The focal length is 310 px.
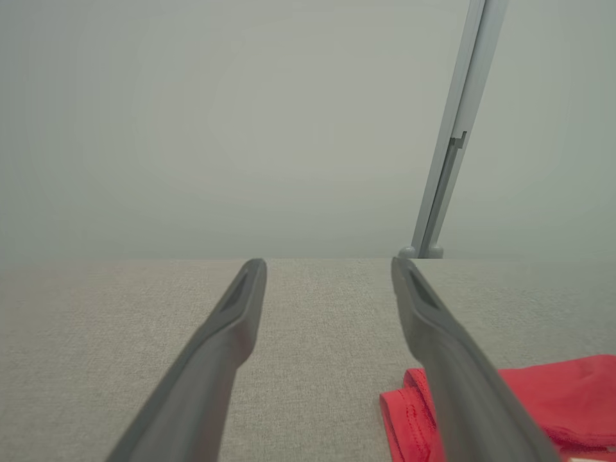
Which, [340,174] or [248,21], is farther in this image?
[340,174]

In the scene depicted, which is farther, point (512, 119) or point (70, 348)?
point (512, 119)

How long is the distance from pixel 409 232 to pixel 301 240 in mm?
248

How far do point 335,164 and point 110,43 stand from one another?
40.7 centimetres

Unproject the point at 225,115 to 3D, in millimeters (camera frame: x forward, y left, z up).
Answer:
(563, 141, 200)

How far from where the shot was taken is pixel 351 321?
0.284m

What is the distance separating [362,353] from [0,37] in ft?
2.188

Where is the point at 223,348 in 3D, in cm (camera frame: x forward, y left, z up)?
(7.3, 1.9, -2.7)

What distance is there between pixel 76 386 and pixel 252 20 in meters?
0.535

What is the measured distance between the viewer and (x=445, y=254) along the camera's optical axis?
0.750 meters

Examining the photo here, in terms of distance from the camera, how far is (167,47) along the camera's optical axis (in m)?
0.512

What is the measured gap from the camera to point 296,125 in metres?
0.584

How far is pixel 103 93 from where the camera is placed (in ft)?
1.728

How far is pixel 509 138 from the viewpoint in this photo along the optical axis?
0.640m

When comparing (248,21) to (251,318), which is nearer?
(251,318)

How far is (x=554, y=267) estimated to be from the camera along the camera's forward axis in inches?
16.54

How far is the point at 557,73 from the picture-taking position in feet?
1.940

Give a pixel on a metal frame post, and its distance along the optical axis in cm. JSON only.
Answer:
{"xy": [452, 141], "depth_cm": 64.4}
